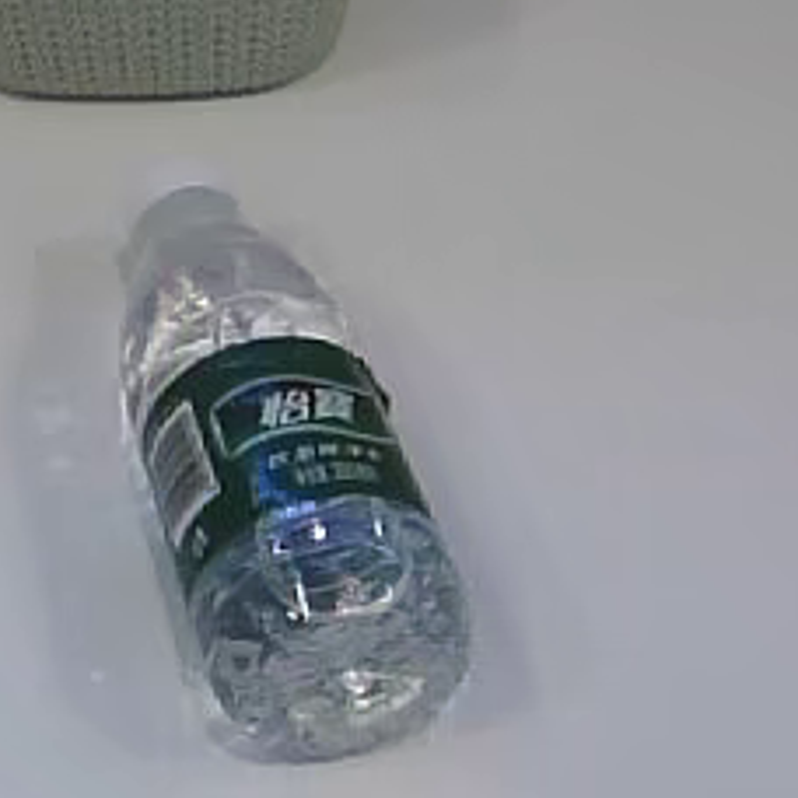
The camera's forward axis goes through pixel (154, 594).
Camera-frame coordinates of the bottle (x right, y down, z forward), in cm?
(3.5, -0.1, 35.6)
